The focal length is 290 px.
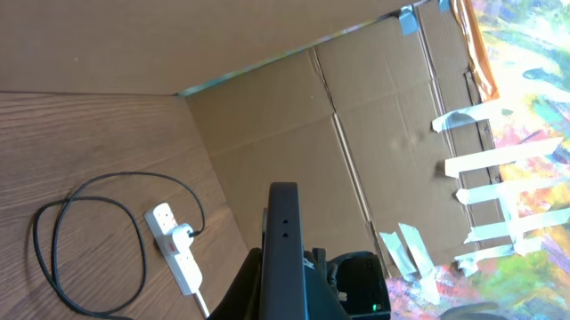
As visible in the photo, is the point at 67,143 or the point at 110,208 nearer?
the point at 67,143

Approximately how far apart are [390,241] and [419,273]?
0.506 feet

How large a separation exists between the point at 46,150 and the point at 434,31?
957 mm

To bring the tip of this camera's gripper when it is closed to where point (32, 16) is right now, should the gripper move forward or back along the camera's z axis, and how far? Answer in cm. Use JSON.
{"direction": "forward", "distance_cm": 18.7}

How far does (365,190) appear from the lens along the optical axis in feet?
3.066

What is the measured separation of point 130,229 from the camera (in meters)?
0.547

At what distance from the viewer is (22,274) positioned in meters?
0.357

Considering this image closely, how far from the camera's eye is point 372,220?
3.120ft

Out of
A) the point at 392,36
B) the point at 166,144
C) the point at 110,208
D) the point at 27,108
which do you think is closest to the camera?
the point at 27,108

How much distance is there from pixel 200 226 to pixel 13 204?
0.451 m

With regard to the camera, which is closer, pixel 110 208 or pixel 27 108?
pixel 27 108

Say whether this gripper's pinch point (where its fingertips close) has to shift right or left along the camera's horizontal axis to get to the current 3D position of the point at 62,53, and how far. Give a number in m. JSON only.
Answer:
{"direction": "left", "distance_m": 0.287}

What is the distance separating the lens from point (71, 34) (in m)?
0.336

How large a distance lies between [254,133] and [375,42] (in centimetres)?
46.1

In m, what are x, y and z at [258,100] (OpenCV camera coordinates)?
(-0.086, -0.190, 0.920)

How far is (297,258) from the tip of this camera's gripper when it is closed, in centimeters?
2.3

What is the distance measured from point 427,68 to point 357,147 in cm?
30.8

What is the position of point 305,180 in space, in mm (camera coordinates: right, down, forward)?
(63, 67, 952)

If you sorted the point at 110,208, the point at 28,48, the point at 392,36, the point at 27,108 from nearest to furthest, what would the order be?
the point at 28,48 → the point at 27,108 → the point at 110,208 → the point at 392,36

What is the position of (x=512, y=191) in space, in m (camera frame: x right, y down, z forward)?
(0.701, 0.096, 0.885)

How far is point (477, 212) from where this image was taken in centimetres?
91.0

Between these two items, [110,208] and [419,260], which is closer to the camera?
[110,208]

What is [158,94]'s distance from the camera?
2.572 ft

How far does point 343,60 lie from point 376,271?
0.723m

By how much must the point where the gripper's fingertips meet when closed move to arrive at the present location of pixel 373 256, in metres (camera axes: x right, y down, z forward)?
(0.088, 0.062, 0.191)

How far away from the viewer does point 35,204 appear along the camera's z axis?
0.397 m

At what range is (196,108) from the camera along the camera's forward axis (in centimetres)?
95.3
